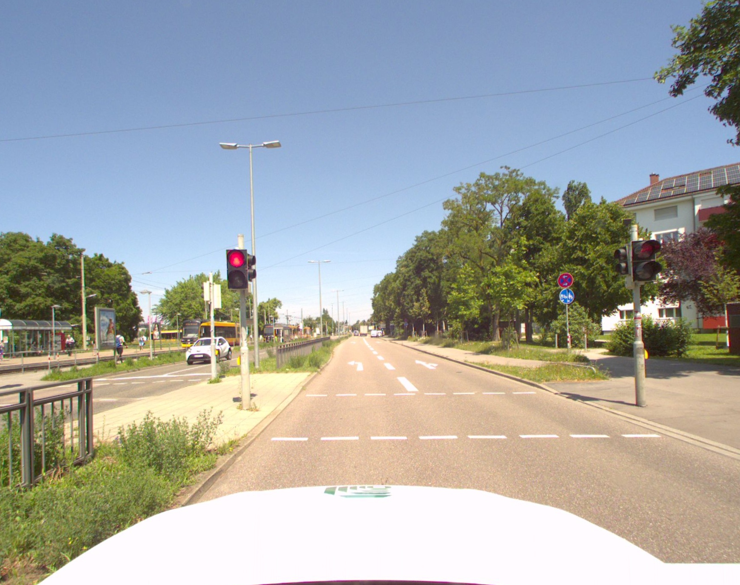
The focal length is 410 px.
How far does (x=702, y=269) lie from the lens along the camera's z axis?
27140mm

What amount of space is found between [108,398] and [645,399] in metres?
12.6

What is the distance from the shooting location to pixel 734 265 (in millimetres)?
13893

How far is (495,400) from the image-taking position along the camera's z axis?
8.65m

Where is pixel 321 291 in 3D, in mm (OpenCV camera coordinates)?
(-5071, -56, 42036)

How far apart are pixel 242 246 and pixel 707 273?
30282mm

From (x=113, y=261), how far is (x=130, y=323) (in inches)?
460

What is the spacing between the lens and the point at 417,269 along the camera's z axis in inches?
2434

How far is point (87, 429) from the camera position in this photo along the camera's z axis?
14.0 ft

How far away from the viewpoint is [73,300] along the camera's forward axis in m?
61.4

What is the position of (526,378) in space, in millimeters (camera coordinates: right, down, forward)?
(4428, 2425, 11798)

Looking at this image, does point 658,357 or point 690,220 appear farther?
point 690,220

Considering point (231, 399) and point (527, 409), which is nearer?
point (527, 409)

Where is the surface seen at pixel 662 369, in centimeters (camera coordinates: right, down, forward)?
(868, 229, 1252)

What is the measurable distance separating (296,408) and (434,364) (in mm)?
11134

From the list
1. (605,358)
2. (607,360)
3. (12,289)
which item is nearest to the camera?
(607,360)

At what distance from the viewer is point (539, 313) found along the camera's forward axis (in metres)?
32.1

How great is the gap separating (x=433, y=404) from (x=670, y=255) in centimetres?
3138

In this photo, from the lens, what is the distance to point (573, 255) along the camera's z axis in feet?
98.5

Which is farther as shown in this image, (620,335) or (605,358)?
(620,335)

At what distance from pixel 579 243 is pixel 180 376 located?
2706 cm

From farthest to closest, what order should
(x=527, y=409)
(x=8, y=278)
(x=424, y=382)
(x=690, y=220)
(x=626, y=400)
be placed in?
1. (x=8, y=278)
2. (x=690, y=220)
3. (x=424, y=382)
4. (x=626, y=400)
5. (x=527, y=409)

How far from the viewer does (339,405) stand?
8.21m
